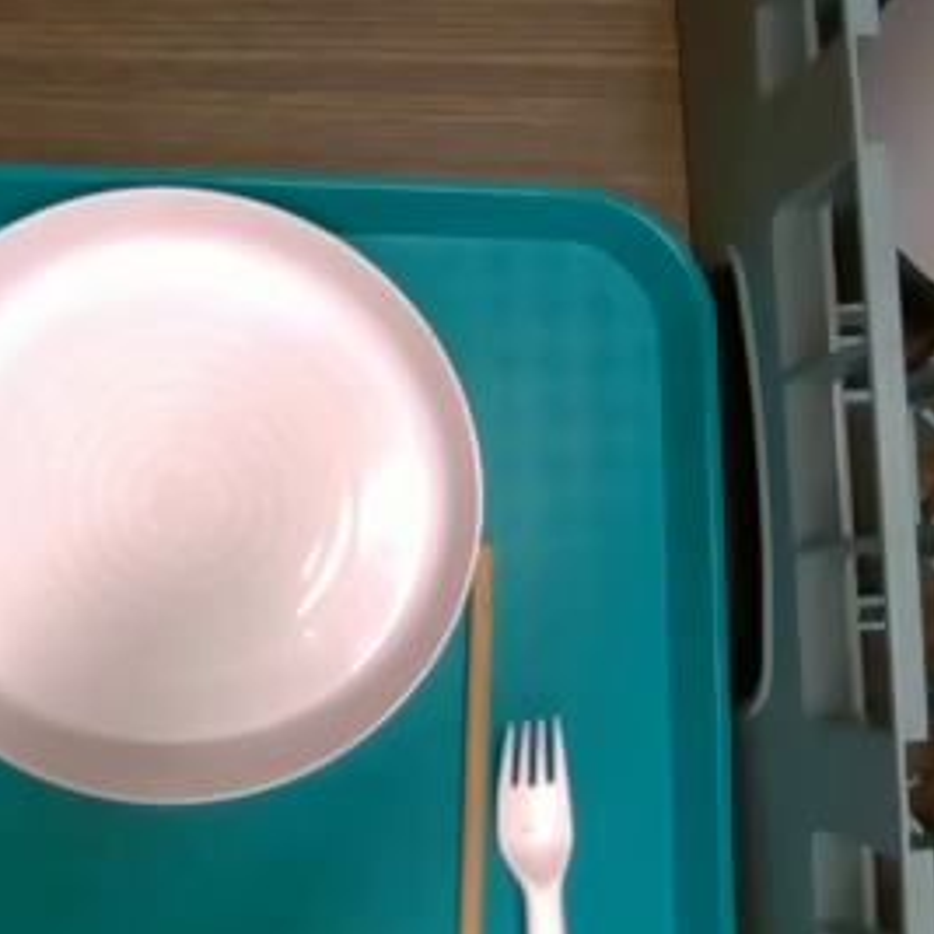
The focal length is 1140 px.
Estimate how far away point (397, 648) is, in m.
0.366
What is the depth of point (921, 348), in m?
0.394
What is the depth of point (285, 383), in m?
0.366
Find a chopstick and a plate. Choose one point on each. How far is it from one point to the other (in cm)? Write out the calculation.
Chopstick: at (480, 582), depth ≈ 37.5 cm
Plate: at (169, 484), depth ≈ 36.0 cm
Offset across the image ≈ 10.3 cm
Depth offset = 37.5 - 36.0 = 1.5 cm
Straight-line distance = √(offset across the image² + depth offset²) = √(10.3² + 1.5²) = 10.4 cm
